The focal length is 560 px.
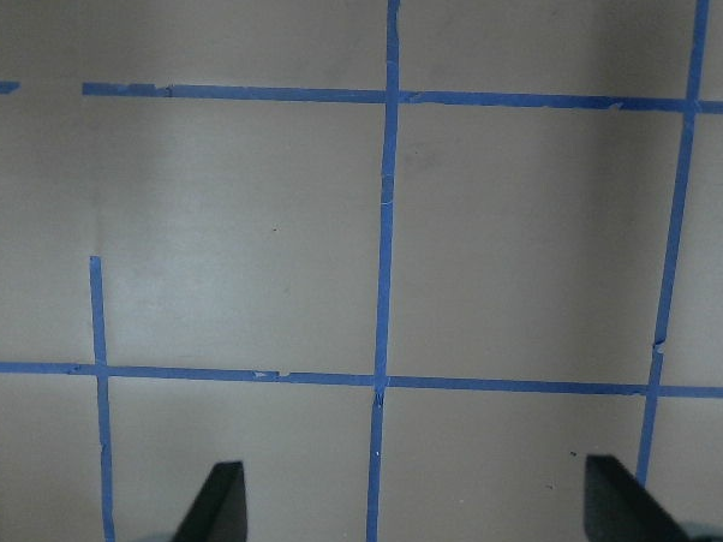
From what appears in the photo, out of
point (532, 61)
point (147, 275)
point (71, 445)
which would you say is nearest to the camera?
point (532, 61)

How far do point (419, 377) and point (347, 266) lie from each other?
117 millimetres

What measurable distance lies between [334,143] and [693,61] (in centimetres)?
29.0

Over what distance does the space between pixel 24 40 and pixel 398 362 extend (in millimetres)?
403

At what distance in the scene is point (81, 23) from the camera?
1.456 ft

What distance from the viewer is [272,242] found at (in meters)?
0.47

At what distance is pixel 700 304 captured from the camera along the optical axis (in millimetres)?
467

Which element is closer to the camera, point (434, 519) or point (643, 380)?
point (643, 380)

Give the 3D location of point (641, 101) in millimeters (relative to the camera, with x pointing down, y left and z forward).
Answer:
(-134, -222, 439)

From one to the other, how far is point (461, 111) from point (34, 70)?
0.35m

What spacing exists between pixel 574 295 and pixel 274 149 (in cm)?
27.8

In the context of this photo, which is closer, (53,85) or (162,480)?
(53,85)

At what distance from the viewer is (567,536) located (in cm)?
51.2

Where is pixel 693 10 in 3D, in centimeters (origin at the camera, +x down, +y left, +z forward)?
(-20.2, -25.7, 42.5)

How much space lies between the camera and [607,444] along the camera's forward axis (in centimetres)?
49.4

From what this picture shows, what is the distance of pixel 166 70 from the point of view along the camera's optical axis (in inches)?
17.64

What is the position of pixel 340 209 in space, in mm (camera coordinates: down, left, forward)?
(-51, 17, 463)

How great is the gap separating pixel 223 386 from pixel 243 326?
0.06 meters

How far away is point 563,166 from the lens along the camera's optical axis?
450 millimetres

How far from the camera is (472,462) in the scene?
50.1 centimetres

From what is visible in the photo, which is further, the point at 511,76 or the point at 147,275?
the point at 147,275

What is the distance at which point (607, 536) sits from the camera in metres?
0.13

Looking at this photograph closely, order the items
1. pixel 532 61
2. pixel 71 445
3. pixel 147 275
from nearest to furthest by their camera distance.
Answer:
pixel 532 61 → pixel 147 275 → pixel 71 445
